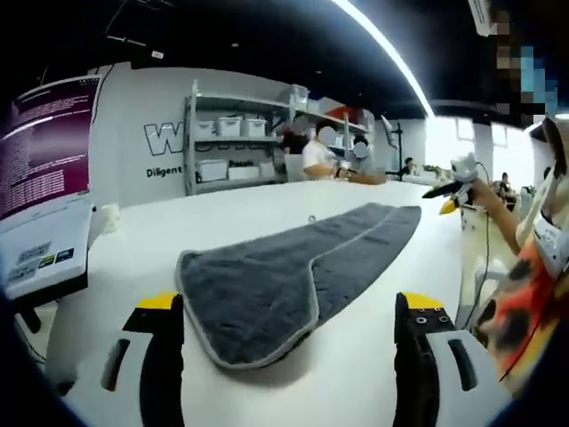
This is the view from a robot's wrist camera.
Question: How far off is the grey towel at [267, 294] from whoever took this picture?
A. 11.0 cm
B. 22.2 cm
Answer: B

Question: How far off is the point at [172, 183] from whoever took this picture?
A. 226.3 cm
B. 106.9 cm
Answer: A

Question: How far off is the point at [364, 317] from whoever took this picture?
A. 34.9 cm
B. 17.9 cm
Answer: B

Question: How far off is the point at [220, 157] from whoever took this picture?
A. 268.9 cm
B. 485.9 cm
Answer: A

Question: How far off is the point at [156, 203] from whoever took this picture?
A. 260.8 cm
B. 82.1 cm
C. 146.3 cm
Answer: B

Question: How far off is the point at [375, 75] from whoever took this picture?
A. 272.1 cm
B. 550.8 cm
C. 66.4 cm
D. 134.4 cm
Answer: A

